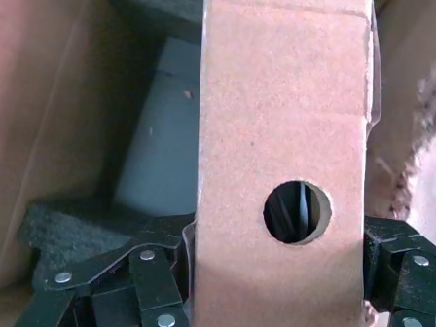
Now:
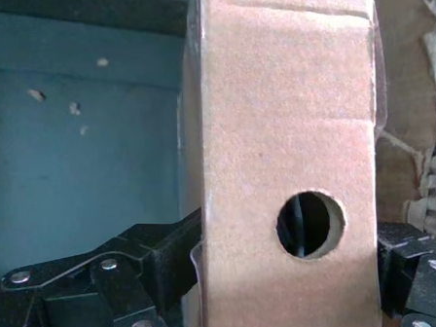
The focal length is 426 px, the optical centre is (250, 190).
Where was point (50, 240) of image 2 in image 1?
[168, 191]
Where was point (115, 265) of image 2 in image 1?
on the gripper
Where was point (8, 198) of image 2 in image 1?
[152, 156]
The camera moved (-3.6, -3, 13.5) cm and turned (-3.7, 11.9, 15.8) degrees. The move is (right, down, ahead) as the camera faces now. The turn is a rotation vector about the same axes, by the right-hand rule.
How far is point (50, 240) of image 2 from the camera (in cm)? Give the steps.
Same point in image 1: (168, 191)
Lens distortion: small
Without the rotation = (168, 191) rotated by (3.7, -11.9, -15.8) degrees = (72, 199)
Shift in y = 199 − 240 = -41 px
Pixels from centre = 199 − 190 = 9 px
Depth = (focal length × move down − pixels from centre × move ahead) / shift = (426 × (-3) − 9 × 13.5) / (-41) = (-1278 − 121.5) / (-41) = -1399.5 / (-41) = 34.1 cm
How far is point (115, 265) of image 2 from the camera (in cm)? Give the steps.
Same point in image 1: it moves with the camera, so can't triangulate
Depth ≈ 10.8 cm
